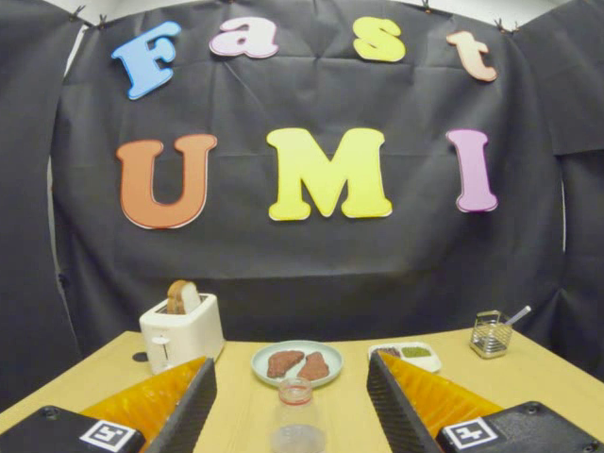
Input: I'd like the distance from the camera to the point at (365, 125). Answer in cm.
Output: 87
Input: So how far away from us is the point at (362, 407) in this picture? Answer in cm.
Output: 45
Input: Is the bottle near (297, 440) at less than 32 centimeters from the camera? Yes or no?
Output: yes
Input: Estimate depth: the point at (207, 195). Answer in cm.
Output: 82
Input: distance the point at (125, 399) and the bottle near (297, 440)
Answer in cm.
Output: 22
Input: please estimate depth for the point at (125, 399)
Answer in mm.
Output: 83
